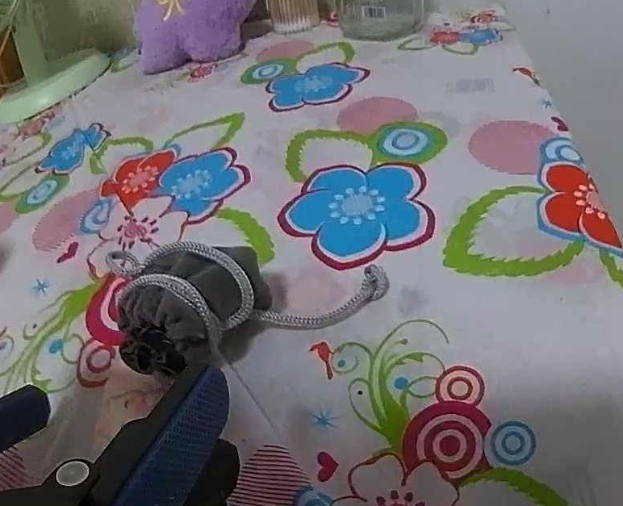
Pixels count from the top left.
[request] Work out how far point (295, 479) is from the camera's viewpoint. Reply in plain English.
[reply] Around 0.153 metres.
[request] Say the depth of point (610, 150). Reply in plain English.
[reply] I'd say 0.624 metres.
[request] Distance of point (295, 479) relative to point (182, 238)? Reply in plain English.
[reply] Roughly 0.151 metres in a straight line.
[request] How far are point (175, 273) and point (549, 282) from each other? Reply in plain English.
[reply] About 0.149 metres apart.
[request] How far off is point (280, 267) from whoever took this picture? Reply in plain English.
[reply] Looks like 0.231 metres.
[request] Depth estimate for point (175, 273), please. Reply in plain English.
[reply] Looks like 0.180 metres.
